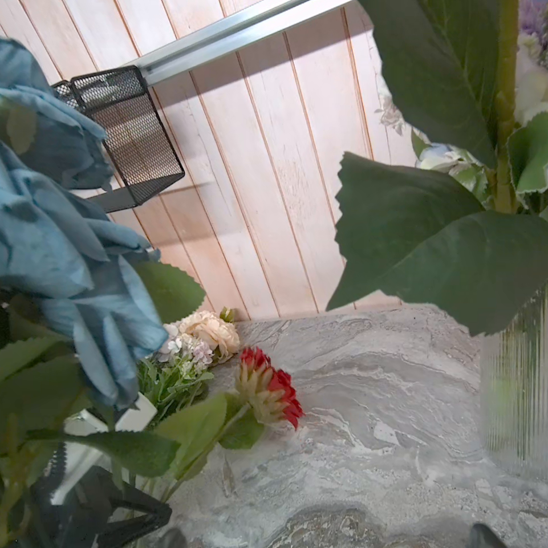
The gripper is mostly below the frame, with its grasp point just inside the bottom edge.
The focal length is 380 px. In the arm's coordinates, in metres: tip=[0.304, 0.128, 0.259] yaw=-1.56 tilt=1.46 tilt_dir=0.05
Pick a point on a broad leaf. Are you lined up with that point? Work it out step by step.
Broad leaf: pixel (424, 248)
Going straight down, the gripper lands: below the picture
Gap right in the picture ≈ 0.050 m
Gap up in the picture ≈ 0.079 m
Picture right, in the arm's axes = (cos(yaw), sin(yaw)) = (cos(-1.56), sin(-1.56)) = (0.011, -1.000)
Picture up, in the arm's axes = (-sin(yaw), cos(yaw)) = (1.000, 0.011)
Move = gap right × picture right + gap up × picture up = 0.050 × (0.011, -1.000) + 0.079 × (1.000, 0.011) = (0.080, -0.049) m
New position = tip + move = (0.304, 0.128) + (0.080, -0.049) = (0.384, 0.079) m
Distance to move = √(0.080² + (-0.049)²) = 0.094 m
Lined up (within 0.02 m)? 0.094 ≥ 0.02, so no
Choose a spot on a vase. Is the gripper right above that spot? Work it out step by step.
Vase: pixel (534, 360)
Going straight down, the gripper lands: below the picture
Gap right in the picture ≈ 0.128 m
Gap up in the picture ≈ 0.172 m
Picture right, in the arm's axes = (cos(yaw), sin(yaw)) = (cos(-1.56), sin(-1.56)) = (0.011, -1.000)
Picture up, in the arm's axes = (-sin(yaw), cos(yaw)) = (1.000, 0.011)
Move = gap right × picture right + gap up × picture up = 0.128 × (0.011, -1.000) + 0.172 × (1.000, 0.011) = (0.173, -0.126) m
New position = tip + move = (0.304, 0.128) + (0.173, -0.126) = (0.477, 0.002) m
Distance to move = √(0.173² + (-0.126)²) = 0.214 m
Lined up (within 0.02 m)? 0.214 ≥ 0.02, so no
